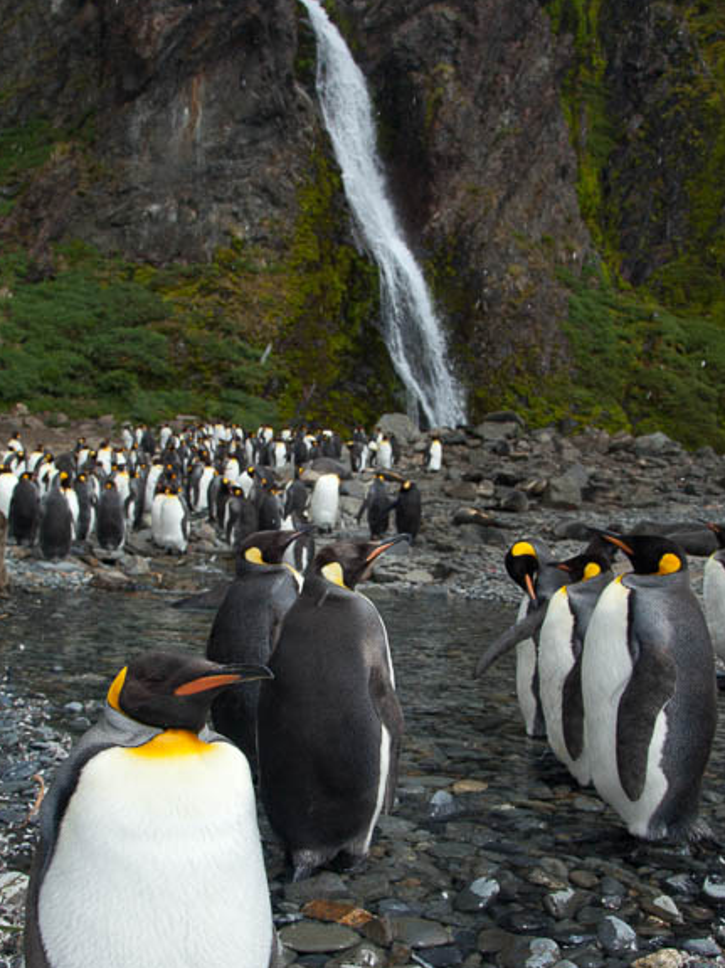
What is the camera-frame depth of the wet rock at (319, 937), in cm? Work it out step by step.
Opposite edges: (279, 937), (360, 938)
Real size parallel to the image plane ≈ 27.9 cm
Size in pixels = √((360 - 279)² + (938 - 937)²) = 81 px
Focal length ≈ 960 px
Distance = focal length × real size / size in pixels = 960 × 27.9 / 81 = 330.7 cm
